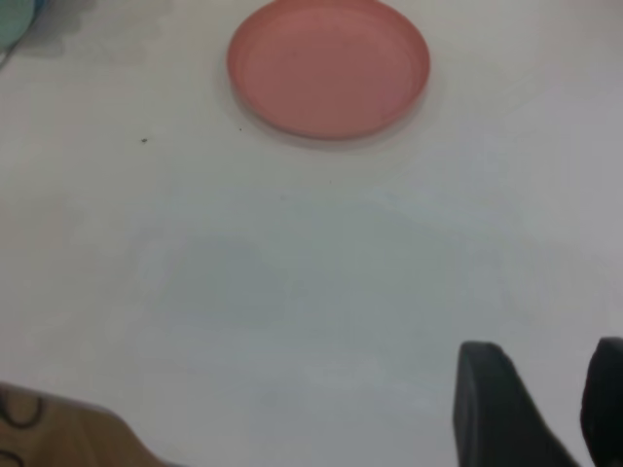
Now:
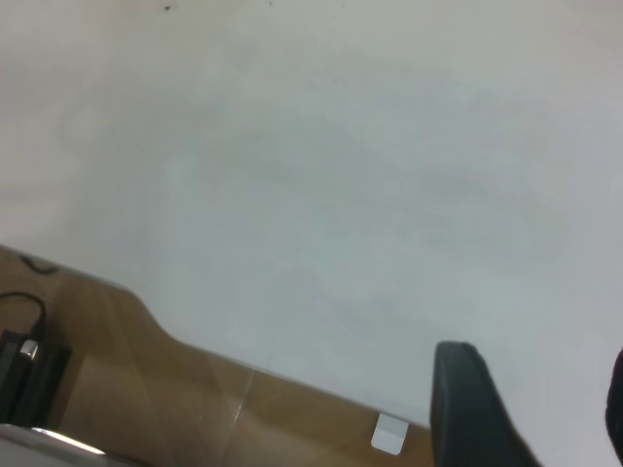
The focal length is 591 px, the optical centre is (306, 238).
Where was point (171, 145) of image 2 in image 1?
[150, 261]
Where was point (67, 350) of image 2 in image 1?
out of view
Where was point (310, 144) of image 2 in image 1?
[284, 248]
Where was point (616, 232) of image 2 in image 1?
[589, 305]
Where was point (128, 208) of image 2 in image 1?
[108, 326]
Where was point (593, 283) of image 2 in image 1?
[577, 358]
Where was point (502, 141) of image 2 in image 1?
[466, 230]
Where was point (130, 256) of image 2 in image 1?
[111, 374]
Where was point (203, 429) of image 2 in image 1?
out of view
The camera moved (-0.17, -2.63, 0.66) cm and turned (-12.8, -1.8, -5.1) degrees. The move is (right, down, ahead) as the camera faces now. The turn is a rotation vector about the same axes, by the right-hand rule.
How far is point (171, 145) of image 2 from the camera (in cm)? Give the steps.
Same point in image 1: (150, 261)
Lens distortion: small
With the camera's turn undone = (150, 261) rotated by (12.8, 1.8, 5.1) degrees = (171, 115)
Parallax in y = 115 - 145 = -30 px
Pixels from centre = 115 - 238 = -123 px
Depth = (focal length · move down - pixels from centre · move ahead) / parallax = (591 · (-2.63) - (-123) · 0.66) / (-30) = (-1554.33 - (-81.18)) / (-30) = -1473.15 / (-30) = 49.1 cm
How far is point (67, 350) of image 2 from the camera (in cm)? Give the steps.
Same point in image 1: out of view, so can't triangulate
Depth ≈ 130.9 cm
